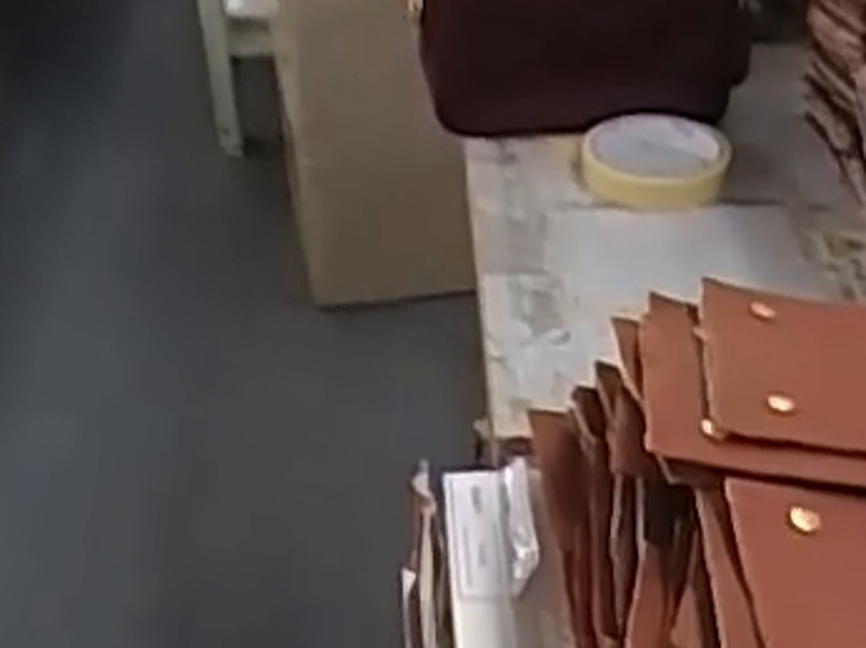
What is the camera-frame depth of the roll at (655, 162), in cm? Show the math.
Opposite edges: (578, 162), (731, 162)
Actual size across the view ≈ 9.6 cm
Apparent size = 731 − 578 = 153 px
Focal length ≈ 1470 px
Distance from the camera = focal length × actual size ÷ apparent size = 1470 × 9.6 ÷ 153 = 92.2 cm
